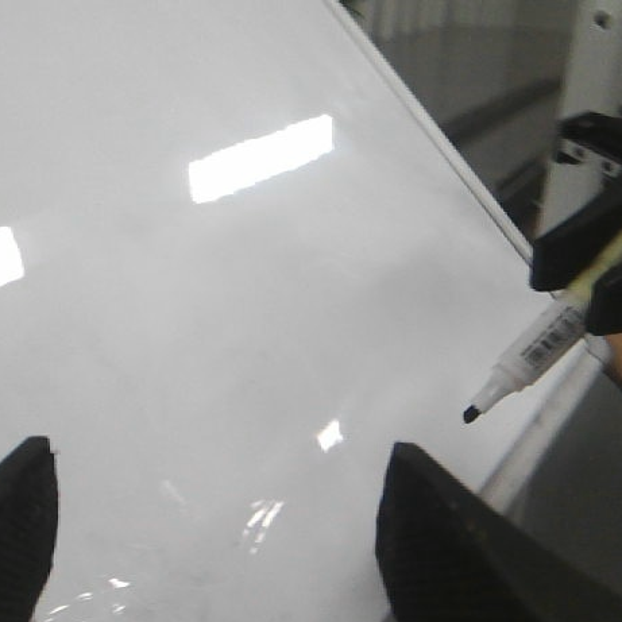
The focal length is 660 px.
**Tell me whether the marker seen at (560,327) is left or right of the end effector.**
right

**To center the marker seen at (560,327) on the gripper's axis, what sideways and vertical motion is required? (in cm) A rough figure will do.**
right by 12 cm, down by 2 cm

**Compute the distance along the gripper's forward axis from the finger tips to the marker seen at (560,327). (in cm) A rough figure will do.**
about 12 cm

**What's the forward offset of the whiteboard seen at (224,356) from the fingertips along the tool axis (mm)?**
about 203 mm

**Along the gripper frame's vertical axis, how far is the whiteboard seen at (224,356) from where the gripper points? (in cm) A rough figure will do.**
down by 7 cm

